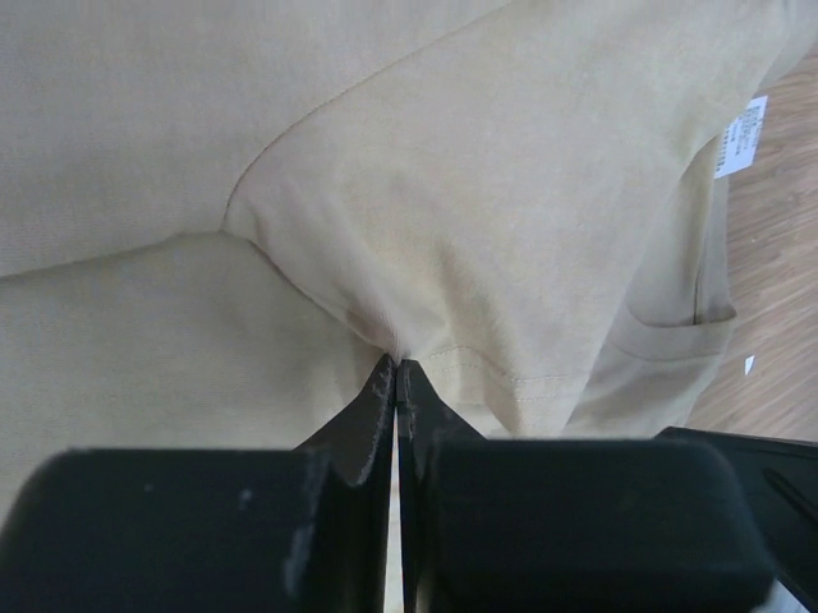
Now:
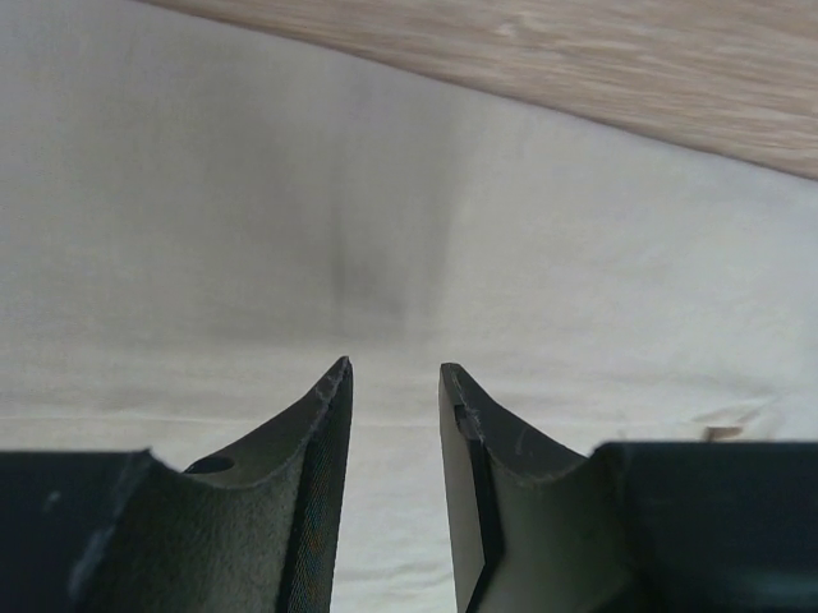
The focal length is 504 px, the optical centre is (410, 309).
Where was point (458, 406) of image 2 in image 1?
on the gripper
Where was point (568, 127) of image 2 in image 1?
out of view
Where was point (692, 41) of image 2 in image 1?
out of view
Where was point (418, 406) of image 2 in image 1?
out of view
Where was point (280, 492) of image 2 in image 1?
on the gripper
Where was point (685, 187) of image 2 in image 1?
out of view
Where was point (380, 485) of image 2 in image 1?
out of view
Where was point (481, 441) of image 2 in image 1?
on the gripper
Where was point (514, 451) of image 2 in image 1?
on the gripper
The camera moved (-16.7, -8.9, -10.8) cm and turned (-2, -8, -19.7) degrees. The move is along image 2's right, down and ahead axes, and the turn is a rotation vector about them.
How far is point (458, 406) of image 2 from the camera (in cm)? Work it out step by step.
Same point in image 1: it moves with the camera, so can't triangulate
Depth ≈ 10.6 cm
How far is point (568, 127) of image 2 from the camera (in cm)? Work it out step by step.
Same point in image 1: out of view, so can't triangulate
Depth ≈ 15.4 cm
